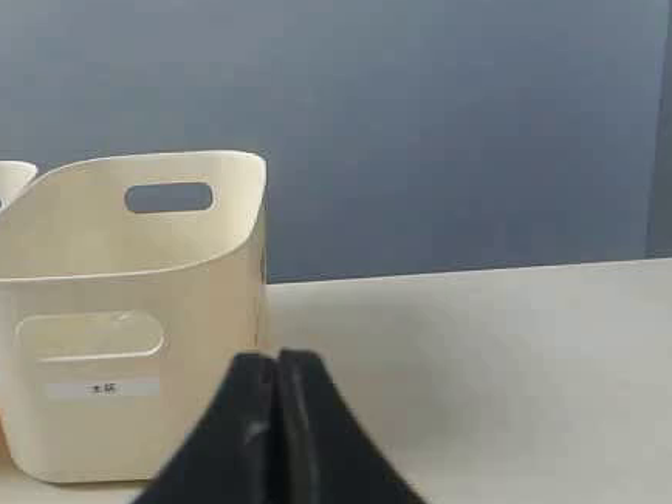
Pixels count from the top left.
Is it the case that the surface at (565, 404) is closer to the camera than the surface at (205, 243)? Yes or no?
Yes
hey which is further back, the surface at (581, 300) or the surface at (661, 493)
surface at (581, 300)
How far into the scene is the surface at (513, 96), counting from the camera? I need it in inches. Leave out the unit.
38.1
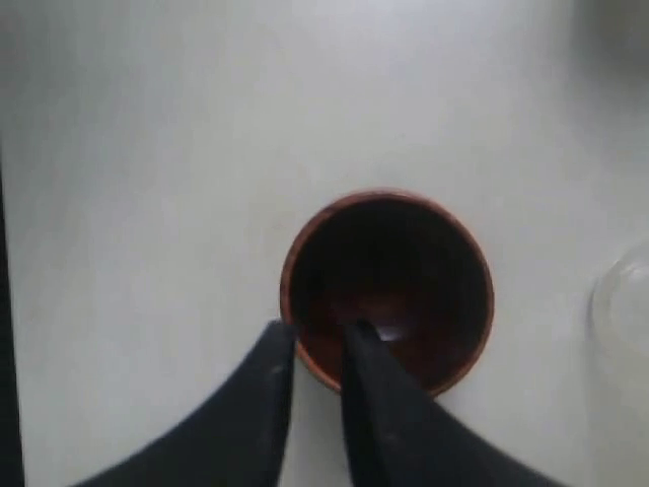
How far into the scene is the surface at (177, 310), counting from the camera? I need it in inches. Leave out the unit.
9.5
